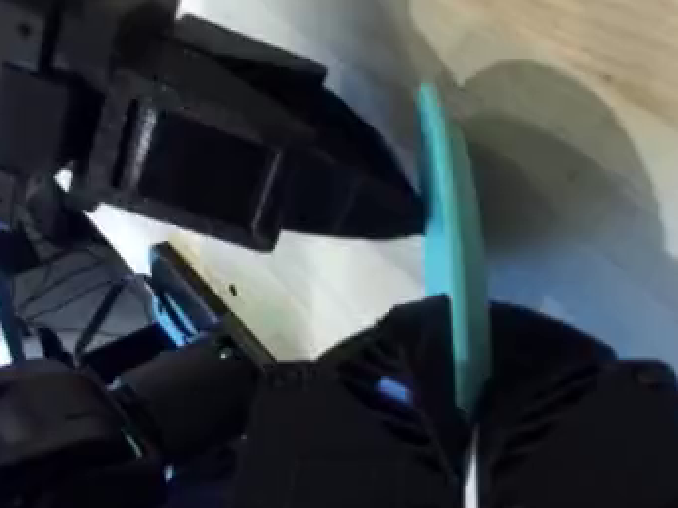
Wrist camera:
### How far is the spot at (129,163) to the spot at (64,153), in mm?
15 mm

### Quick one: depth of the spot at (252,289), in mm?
410 mm

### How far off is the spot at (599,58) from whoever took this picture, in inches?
7.2 in

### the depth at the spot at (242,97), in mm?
206 mm

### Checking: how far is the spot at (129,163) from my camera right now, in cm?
20.5 cm

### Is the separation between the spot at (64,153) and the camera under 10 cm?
no

